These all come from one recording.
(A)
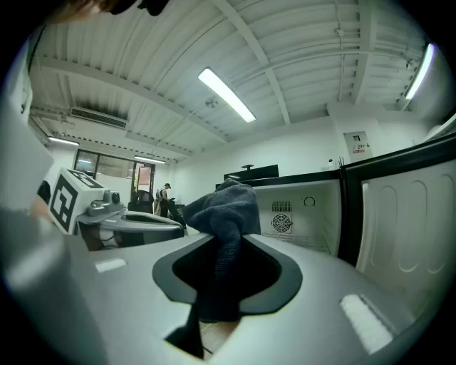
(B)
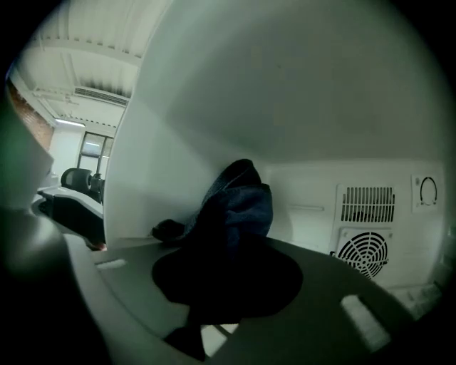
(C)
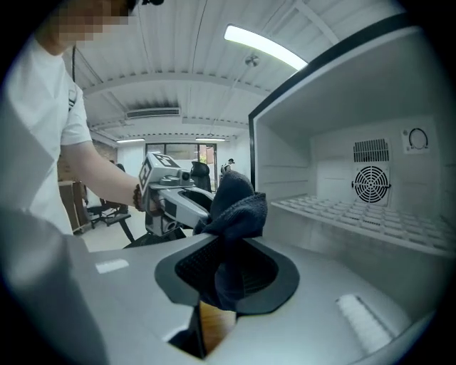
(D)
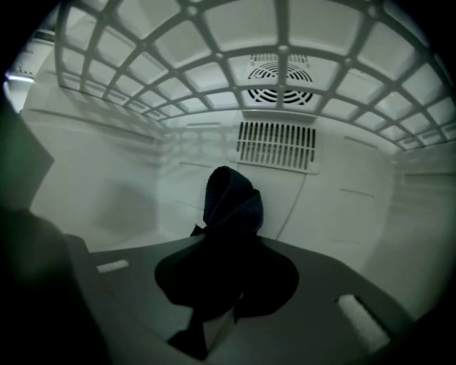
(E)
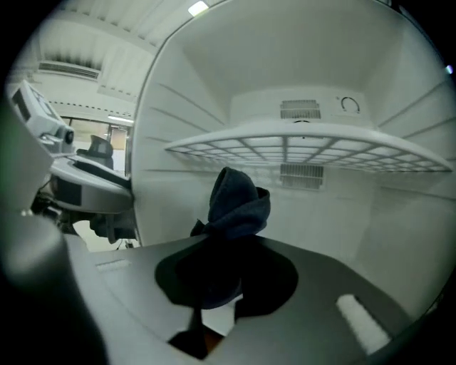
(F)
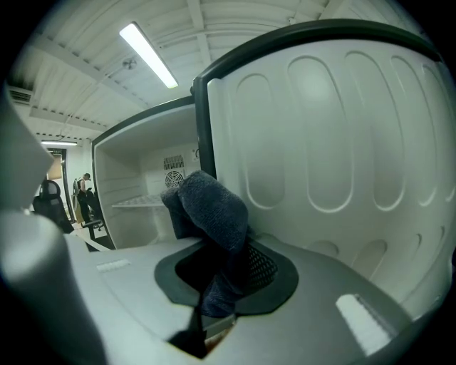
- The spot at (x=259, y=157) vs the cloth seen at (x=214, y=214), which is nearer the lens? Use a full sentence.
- Out of the spot at (x=259, y=157) and the cloth seen at (x=214, y=214), closest to the camera is the cloth seen at (x=214, y=214).
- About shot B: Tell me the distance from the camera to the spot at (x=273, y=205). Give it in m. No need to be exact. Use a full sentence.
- The picture puts the spot at (x=273, y=205) at a depth of 0.2 m.
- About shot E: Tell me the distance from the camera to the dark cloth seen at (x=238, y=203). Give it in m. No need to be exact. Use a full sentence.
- The dark cloth seen at (x=238, y=203) sits 0.1 m from the camera.
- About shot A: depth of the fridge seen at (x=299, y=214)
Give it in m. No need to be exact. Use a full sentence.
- By my estimate, the fridge seen at (x=299, y=214) is 0.4 m from the camera.
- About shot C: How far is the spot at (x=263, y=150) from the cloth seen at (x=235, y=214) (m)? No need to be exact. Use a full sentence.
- The actual distance between the spot at (x=263, y=150) and the cloth seen at (x=235, y=214) is close to 0.2 m.
